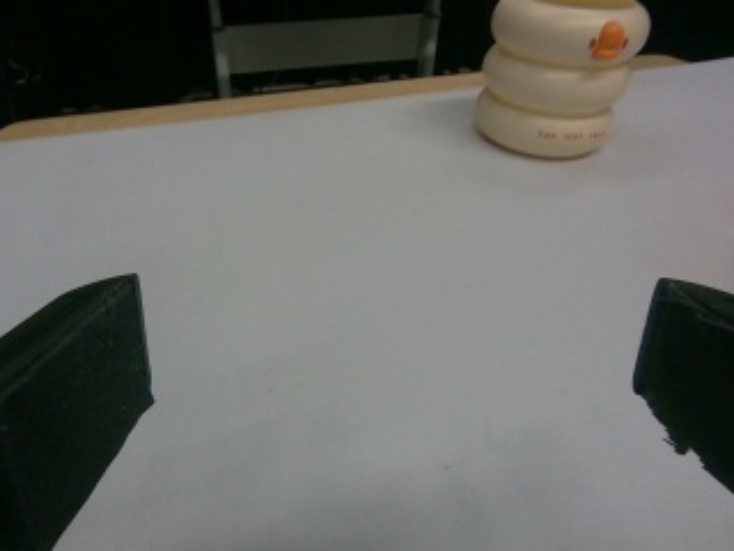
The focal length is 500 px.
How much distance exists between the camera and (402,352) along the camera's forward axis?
22.5 cm

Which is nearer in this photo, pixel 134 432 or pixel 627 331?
pixel 134 432

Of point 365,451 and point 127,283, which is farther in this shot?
point 365,451

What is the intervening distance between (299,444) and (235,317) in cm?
7.6

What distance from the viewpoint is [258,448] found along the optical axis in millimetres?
185

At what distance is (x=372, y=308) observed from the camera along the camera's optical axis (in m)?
0.25

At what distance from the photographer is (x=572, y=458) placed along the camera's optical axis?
0.623 ft

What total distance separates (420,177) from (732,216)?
202 mm

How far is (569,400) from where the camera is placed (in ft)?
0.69

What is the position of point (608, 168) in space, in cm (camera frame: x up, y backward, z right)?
(7.9, -37.3, 17.7)

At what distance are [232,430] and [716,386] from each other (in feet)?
0.53

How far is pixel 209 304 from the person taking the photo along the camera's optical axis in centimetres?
24.2

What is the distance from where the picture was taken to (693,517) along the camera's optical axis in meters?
0.17

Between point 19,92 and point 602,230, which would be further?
point 19,92

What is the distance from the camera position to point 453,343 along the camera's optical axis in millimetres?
231

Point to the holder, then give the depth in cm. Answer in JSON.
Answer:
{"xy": [563, 72], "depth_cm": 33.6}

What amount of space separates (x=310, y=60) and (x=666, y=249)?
1.65 m

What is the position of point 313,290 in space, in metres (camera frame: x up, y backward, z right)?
(-0.008, -0.254, -0.028)
